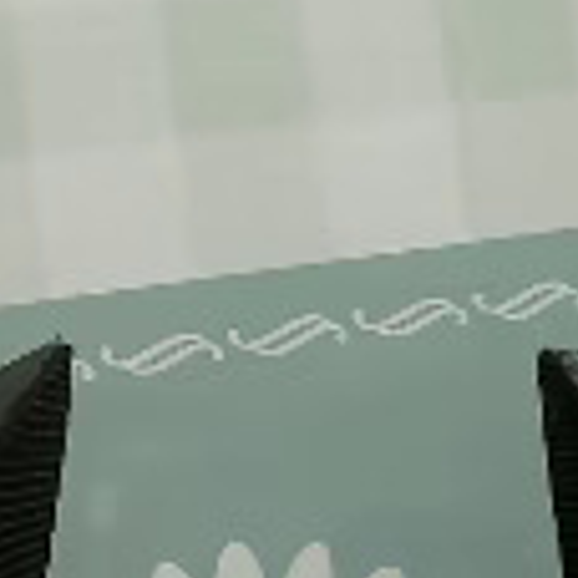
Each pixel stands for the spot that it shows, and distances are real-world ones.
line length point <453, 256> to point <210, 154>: 0.075 m
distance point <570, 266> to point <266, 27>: 0.112 m
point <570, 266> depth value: 0.353 m
